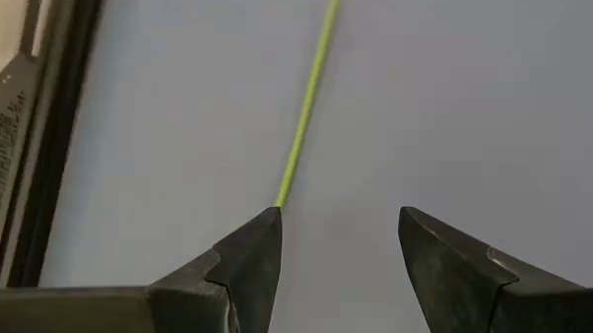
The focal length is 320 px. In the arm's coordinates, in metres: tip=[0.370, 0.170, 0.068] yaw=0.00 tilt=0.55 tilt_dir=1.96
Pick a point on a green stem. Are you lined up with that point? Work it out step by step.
Green stem: pixel (306, 100)
Spot straight below the gripper: (357, 221)
Error right in the image ≈ -0.026 m
Error up in the image ≈ 0.067 m
Image right, in the arm's axes = (cos(yaw), sin(yaw)) = (cos(0.00), sin(0.00)) = (1.000, 0.000)
Image up, in the arm's axes = (-sin(yaw), cos(yaw)) = (0.000, 1.000)
Move = error right × image right + error up × image up = -0.026 × (1.000, 0.000) + 0.067 × (0.000, 1.000) = (-0.026, 0.067) m
Goal = tip + move = (0.370, 0.170) + (-0.026, 0.067) = (0.344, 0.237) m
Length of the move = √((-0.026)² + 0.067²) = 0.072 m
Lined up (within 0.02 m)? 0.072 ≥ 0.02, so no
